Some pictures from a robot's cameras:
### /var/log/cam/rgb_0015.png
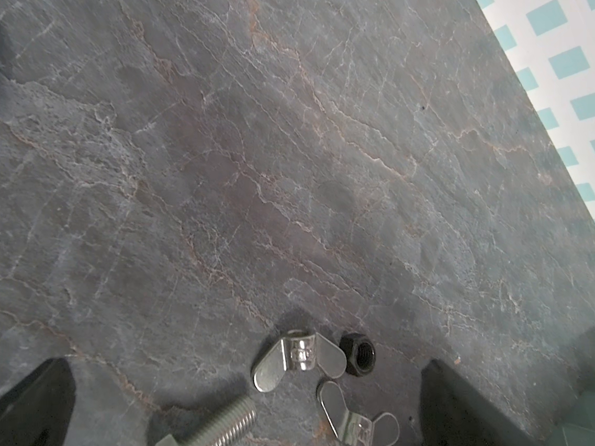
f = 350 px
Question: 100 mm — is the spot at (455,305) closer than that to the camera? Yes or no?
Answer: no

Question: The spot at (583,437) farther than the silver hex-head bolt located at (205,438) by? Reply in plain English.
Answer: I'd say 202 mm.

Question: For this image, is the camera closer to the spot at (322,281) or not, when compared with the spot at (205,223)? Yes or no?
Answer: no

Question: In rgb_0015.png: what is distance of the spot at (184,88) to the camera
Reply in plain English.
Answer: Looks like 185 mm.

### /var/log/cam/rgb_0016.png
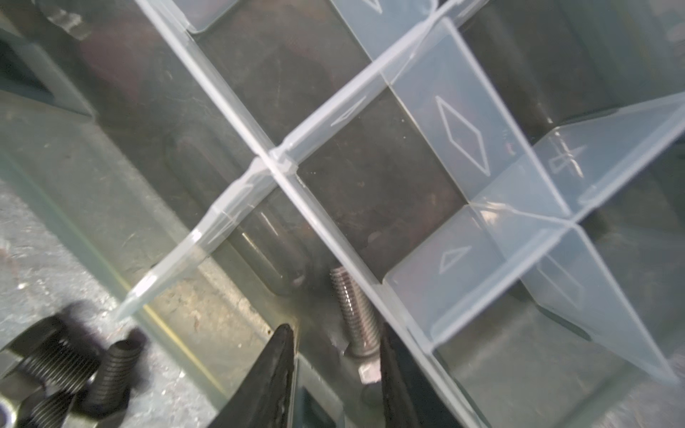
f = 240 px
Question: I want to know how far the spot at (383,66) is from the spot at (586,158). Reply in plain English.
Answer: Close to 90 mm.

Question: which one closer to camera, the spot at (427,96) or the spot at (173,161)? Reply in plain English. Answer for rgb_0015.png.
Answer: The spot at (173,161), I think.

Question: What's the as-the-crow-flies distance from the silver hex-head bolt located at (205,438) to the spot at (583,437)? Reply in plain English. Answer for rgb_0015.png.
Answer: About 356 mm.

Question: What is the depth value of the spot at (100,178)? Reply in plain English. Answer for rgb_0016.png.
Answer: 118 mm or so.

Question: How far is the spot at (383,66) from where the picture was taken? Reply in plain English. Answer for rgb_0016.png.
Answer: 68 mm, roughly.

